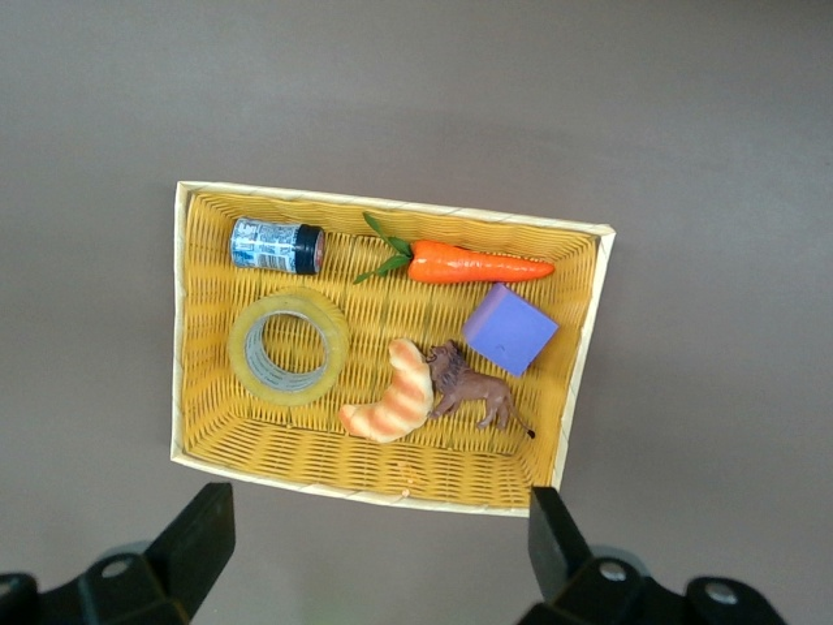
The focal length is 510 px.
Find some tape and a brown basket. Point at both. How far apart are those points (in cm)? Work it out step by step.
Tape: pixel (270, 383), depth ~ 50.0 cm
Brown basket: pixel (449, 465), depth ~ 53.4 cm
Difference across the image ~ 20.2 cm
Depth difference = 53.4 - 50.0 = 3.4 cm
Straight-line distance = sqrt(difference across the image**2 + depth difference**2) = sqrt(20.2**2 + 3.4**2) = 20.5 cm
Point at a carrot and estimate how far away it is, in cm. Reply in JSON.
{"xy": [437, 263], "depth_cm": 48.0}
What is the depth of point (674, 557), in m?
0.57
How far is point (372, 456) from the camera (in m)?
0.53
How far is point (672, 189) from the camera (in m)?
0.49
